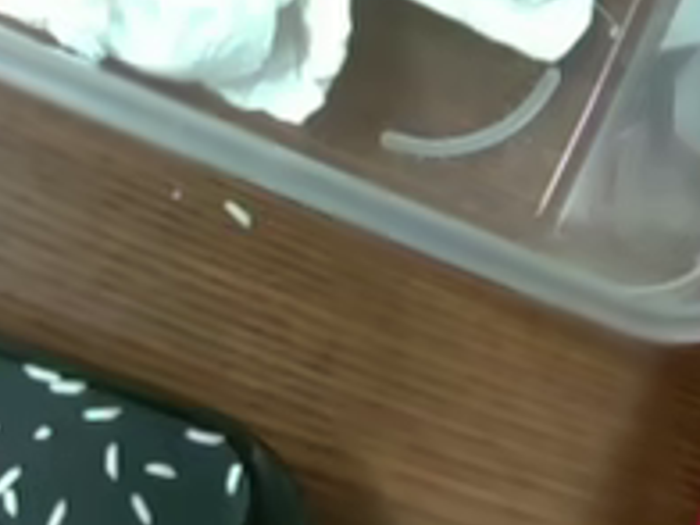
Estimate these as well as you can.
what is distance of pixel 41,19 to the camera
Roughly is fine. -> Roughly 21 centimeters
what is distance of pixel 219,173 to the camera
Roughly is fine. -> Roughly 23 centimeters
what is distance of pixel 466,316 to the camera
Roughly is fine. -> Roughly 24 centimeters
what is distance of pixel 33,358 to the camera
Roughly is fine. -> Roughly 23 centimeters
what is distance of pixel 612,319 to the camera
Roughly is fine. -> Roughly 14 centimeters
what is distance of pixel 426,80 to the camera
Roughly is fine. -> Roughly 23 centimeters
